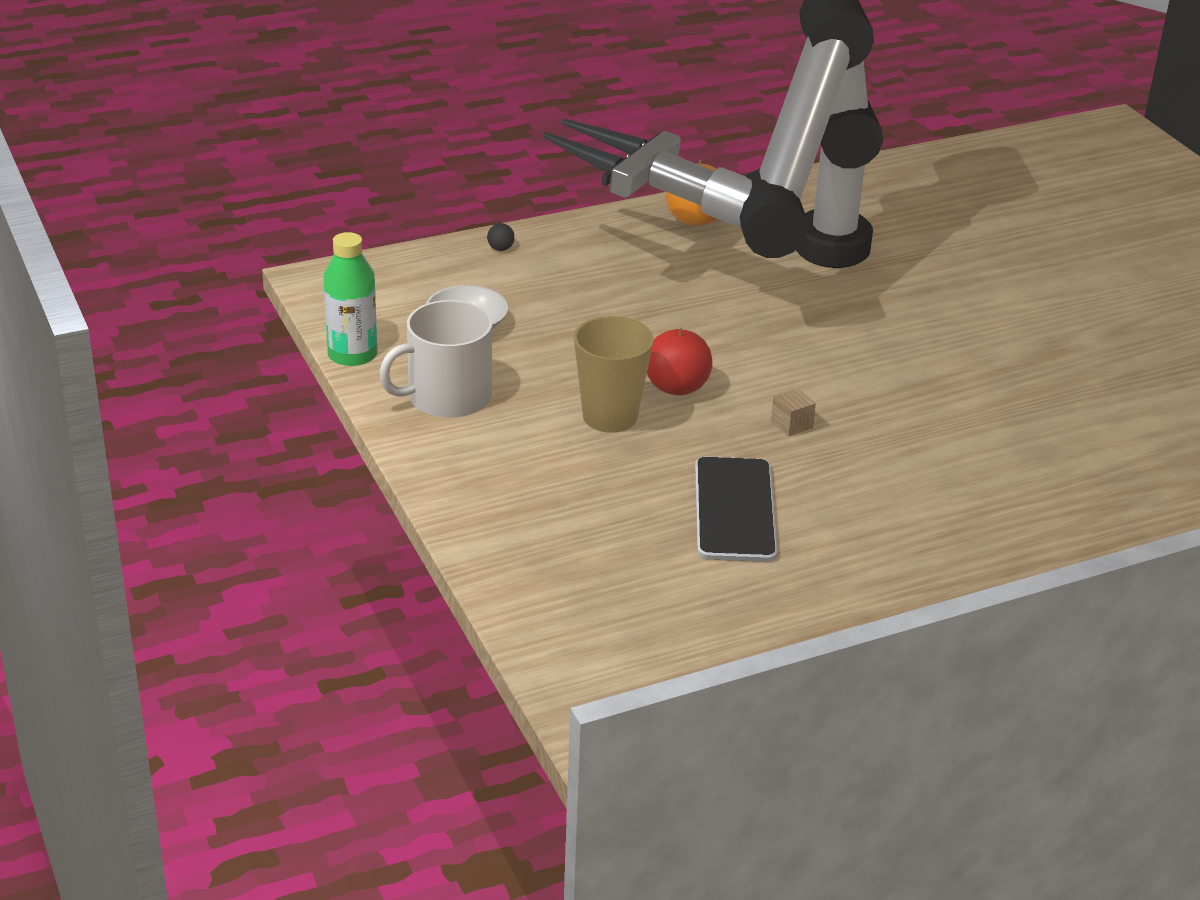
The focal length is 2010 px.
**Question:** From the block at (793, 412), how far is the surface at (845, 198)?
**Answer:** 0.37 m.

**Question:** From this vantage point, how far off is the block at (793, 412)?
**Answer:** 2.05 m.

**Question:** Need the farther of the ball at (500, 237) and the phone at (735, 509) from the camera.
**Answer:** The ball.

**Question:** Ranking the mug at (445, 359) and the surface at (90, 590) by distance from the camera, which comes out farther?
**Answer:** The mug at (445, 359).

**Question:** Kindly provide the distance between the phone at (735, 509) and the ball at (500, 237).
**Answer:** 0.54 m.

**Question:** I'm wondering how far the mug at (445, 359) is from the surface at (90, 590).
**Answer:** 0.77 m.

**Question:** How long would a straight line from the surface at (1010, 835) to the surface at (55, 232) be?
**Answer:** 2.39 m.

**Question:** Looking at this photo, what's the depth of the surface at (1010, 835)?
**Answer:** 1.90 m.

